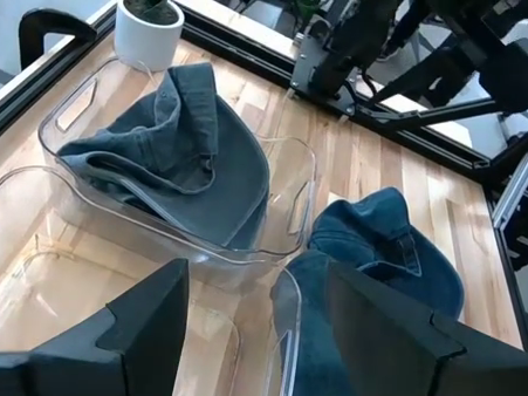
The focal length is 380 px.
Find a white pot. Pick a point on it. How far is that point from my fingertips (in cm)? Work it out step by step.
Where the fingertips would meet: pixel (266, 280), depth ≈ 11.0 cm
White pot: pixel (146, 28), depth ≈ 53.5 cm
Ahead = object depth - fingertip depth = 53.5 - 11.0 = 42.5 cm
Right of the fingertips ≈ -13.0 cm
Down from the fingertips ≈ -28.2 cm
Total distance = √(ahead² + right² + down²) = √(42.5² + (-13.0)² + (-28.2)²) = 52.6 cm
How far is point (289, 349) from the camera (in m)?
0.302
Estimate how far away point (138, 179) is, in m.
0.382
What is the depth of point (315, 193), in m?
0.567
